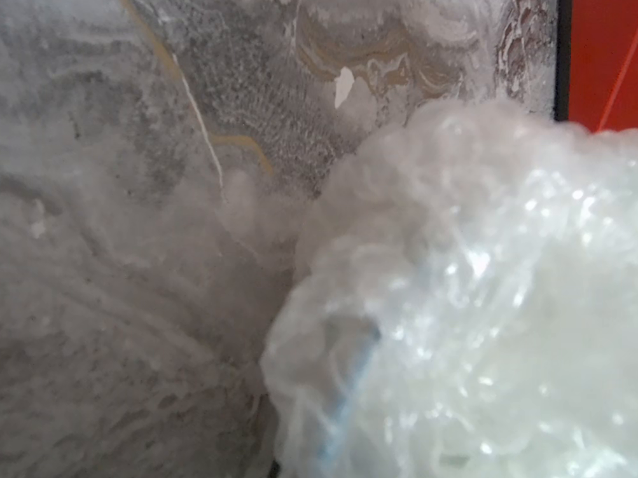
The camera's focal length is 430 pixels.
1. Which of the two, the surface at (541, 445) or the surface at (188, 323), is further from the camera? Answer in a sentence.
The surface at (188, 323) is deeper.
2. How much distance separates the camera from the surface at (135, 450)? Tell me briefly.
Estimated at 96 mm.
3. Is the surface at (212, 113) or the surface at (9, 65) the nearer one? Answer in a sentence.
The surface at (9, 65) is nearer the lens.
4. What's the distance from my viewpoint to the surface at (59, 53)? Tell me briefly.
Close to 80 mm.
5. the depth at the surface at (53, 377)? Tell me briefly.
Depth: 85 mm.
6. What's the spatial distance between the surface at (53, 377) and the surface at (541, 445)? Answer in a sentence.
That's roughly 91 mm.
